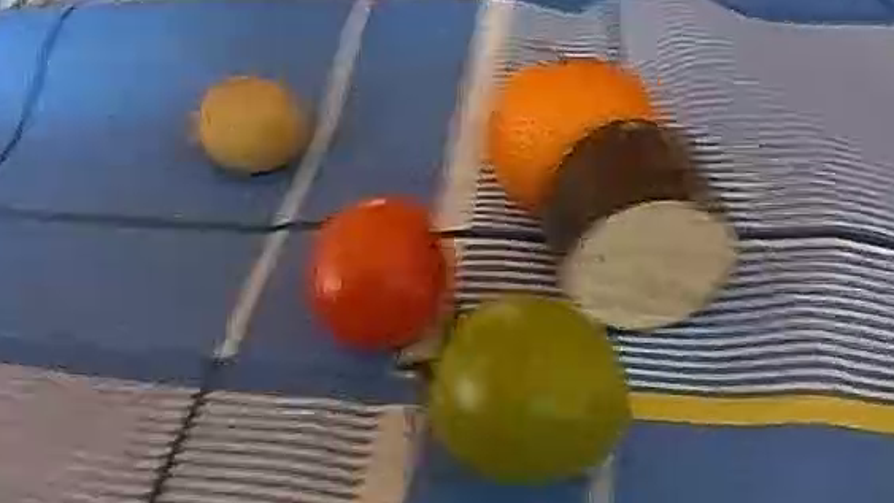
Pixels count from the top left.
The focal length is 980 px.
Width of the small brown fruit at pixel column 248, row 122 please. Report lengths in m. 0.030 m
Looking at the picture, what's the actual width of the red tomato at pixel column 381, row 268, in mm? 28 mm
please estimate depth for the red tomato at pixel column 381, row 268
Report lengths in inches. 7.3 in
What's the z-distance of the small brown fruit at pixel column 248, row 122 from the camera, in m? 0.238 m
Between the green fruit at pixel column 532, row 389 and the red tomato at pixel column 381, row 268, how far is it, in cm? 4.5 cm
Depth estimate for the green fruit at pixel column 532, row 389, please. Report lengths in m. 0.154 m
